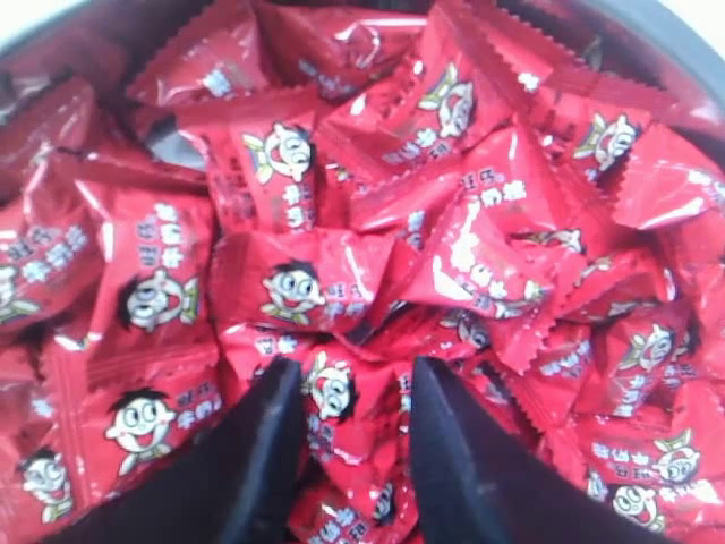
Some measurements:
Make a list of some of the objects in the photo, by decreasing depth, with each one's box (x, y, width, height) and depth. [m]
1. red candy packet: [577, 381, 148, 154]; 0.145 m
2. red candy packet: [497, 323, 95, 109]; 0.144 m
3. red candy packet: [364, 305, 125, 55]; 0.137 m
4. red candy packet: [575, 301, 115, 116]; 0.134 m
5. red candy packet: [289, 478, 129, 66]; 0.132 m
6. red candy packet: [461, 118, 107, 117]; 0.127 m
7. red candy packet: [531, 66, 143, 114]; 0.126 m
8. red candy packet: [218, 323, 98, 83]; 0.125 m
9. red candy packet: [613, 124, 112, 106]; 0.122 m
10. red candy packet: [470, 1, 111, 92]; 0.122 m
11. red candy packet: [560, 247, 116, 77]; 0.121 m
12. red candy packet: [400, 195, 148, 123]; 0.121 m
13. red candy packet: [177, 88, 142, 144]; 0.118 m
14. red candy packet: [211, 229, 182, 104]; 0.115 m
15. red candy packet: [255, 1, 171, 100]; 0.115 m
16. red candy packet: [316, 2, 210, 175]; 0.114 m
17. red candy packet: [46, 340, 176, 167]; 0.113 m
18. red candy packet: [126, 0, 144, 107]; 0.111 m
19. red candy packet: [56, 162, 158, 226]; 0.110 m
20. red candy packet: [0, 155, 103, 183]; 0.103 m

